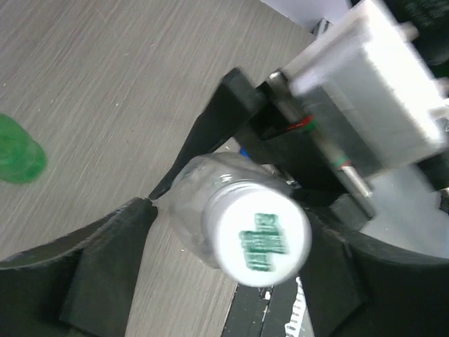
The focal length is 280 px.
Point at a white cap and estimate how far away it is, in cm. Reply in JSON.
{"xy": [257, 228], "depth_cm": 8.1}
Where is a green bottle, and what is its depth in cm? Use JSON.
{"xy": [22, 156], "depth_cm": 29.8}
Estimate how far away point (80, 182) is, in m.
0.39
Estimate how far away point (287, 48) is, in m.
0.59
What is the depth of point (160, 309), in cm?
38.9
